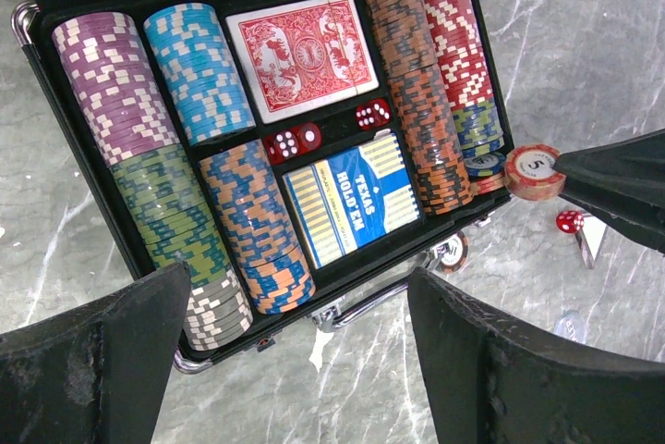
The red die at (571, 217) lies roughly 361 mm from the fingertips.
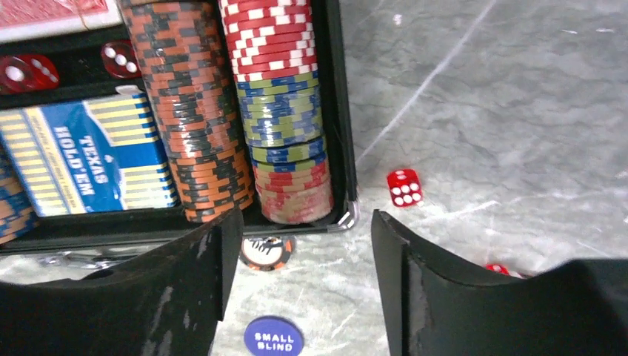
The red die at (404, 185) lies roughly 64 mm from the fingertips.
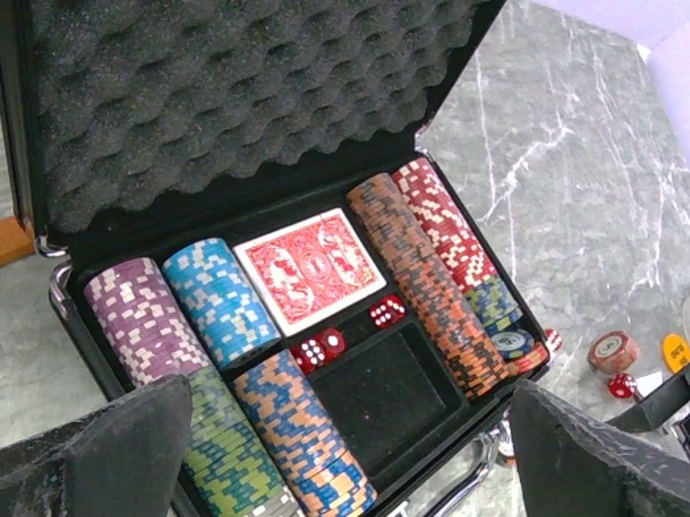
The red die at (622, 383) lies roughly 437 mm from the fingertips.
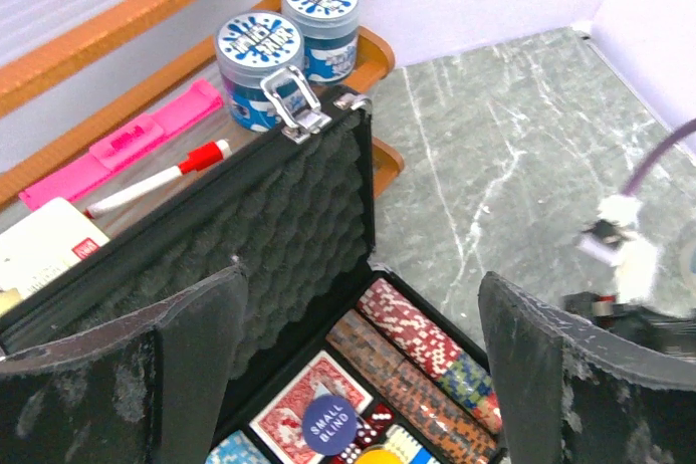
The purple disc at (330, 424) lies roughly 273 mm from the fingertips.
